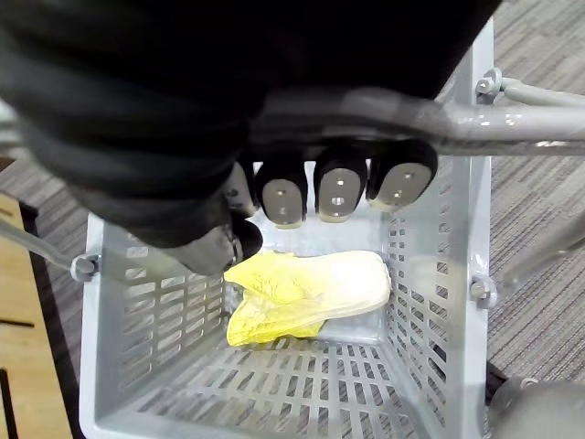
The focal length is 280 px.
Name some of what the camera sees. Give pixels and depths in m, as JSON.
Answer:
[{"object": "pale grey slotted plastic basket", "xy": [155, 301], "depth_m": 0.262}, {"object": "yellow-and-white leafy cabbage-like vegetable", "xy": [311, 292], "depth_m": 0.345}]

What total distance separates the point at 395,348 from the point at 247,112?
32.7cm

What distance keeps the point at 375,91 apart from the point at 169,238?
0.208ft

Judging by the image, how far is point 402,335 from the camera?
28.7cm

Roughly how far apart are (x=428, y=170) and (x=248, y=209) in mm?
60

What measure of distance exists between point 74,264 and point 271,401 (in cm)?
19.4

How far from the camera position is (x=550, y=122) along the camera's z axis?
0.220ft

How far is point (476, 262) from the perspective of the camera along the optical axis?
6.19 inches

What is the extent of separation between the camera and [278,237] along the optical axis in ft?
1.37

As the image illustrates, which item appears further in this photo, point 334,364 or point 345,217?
point 334,364

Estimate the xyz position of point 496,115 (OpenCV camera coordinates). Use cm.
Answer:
(5.3, -2.9, 6.9)

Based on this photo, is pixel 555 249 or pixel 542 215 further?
pixel 542 215

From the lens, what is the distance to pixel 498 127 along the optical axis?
0.07 m

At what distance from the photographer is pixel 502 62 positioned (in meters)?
0.69

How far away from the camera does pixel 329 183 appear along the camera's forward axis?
88mm

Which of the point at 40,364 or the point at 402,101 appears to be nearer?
the point at 402,101

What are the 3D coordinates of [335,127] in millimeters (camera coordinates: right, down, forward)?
(13, -26, 70)

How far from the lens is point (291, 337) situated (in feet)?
1.16
